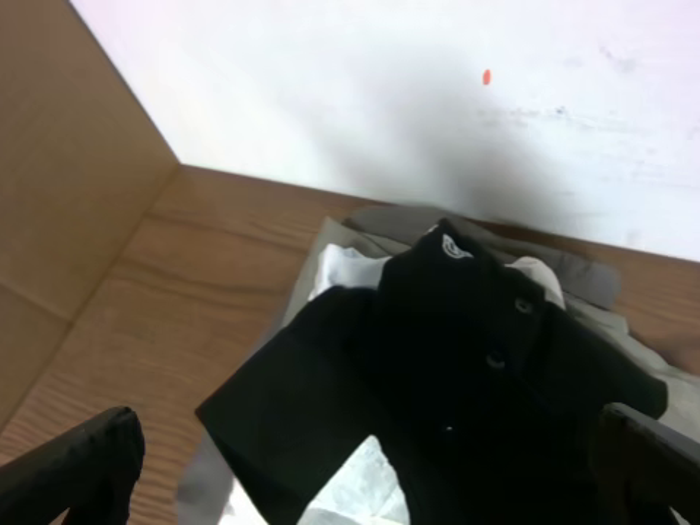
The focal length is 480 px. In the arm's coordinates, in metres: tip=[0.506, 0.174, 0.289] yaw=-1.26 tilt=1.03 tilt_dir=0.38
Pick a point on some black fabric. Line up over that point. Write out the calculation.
Black fabric: pixel (441, 363)
Going straight down, the gripper lands at: (400, 507)
Error right in the image ≈ 0.024 m
Error up in the image ≈ 0.067 m
Image right, in the arm's axes = (cos(yaw), sin(yaw)) = (cos(-1.26), sin(-1.26)) = (0.306, -0.952)
Image up, in the arm's axes = (-sin(yaw), cos(yaw)) = (0.952, 0.306)
Move = error right × image right + error up × image up = 0.024 × (0.306, -0.952) + 0.067 × (0.952, 0.306) = (0.071, -0.002) m
Goal = tip + move = (0.506, 0.174) + (0.071, -0.002) = (0.577, 0.172) m
Distance to move = √(0.071² + (-0.002)²) = 0.071 m
Lined up before moving (within 0.02 m)? 0.071 ≥ 0.02, so no
